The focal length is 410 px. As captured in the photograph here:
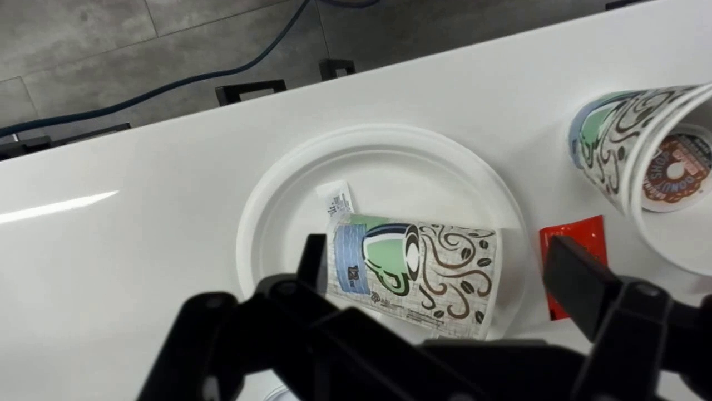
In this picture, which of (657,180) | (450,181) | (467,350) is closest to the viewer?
(467,350)

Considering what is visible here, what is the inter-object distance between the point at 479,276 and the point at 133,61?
1.256 metres

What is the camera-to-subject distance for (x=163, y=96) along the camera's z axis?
3.921 feet

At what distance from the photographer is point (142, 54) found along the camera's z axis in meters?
1.160

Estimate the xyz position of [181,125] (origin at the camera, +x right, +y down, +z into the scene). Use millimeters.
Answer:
(-137, -59, 315)

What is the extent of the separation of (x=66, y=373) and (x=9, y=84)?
1236 mm

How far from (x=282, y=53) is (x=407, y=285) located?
3.312ft

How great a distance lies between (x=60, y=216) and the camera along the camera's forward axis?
0.351m

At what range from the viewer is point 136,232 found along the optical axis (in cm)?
34.8

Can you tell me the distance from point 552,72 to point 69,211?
397 millimetres

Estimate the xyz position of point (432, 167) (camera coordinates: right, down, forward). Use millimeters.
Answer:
(54, -25, 298)

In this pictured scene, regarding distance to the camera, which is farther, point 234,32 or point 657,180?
point 234,32

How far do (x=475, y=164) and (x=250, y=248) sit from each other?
0.180m

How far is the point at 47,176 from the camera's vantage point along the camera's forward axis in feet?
1.115

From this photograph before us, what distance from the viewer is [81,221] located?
35.1 centimetres

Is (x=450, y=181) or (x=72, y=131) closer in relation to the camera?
(x=450, y=181)

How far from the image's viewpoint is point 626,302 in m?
0.109

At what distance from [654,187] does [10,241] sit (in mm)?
496

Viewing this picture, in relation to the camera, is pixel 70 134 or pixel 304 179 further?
pixel 70 134

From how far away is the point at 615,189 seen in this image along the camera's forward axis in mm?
202

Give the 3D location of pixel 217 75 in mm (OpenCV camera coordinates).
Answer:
(-401, -358, 1155)

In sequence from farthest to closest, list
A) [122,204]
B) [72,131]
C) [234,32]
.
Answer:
[72,131] > [234,32] > [122,204]

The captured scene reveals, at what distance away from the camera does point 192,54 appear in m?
1.147
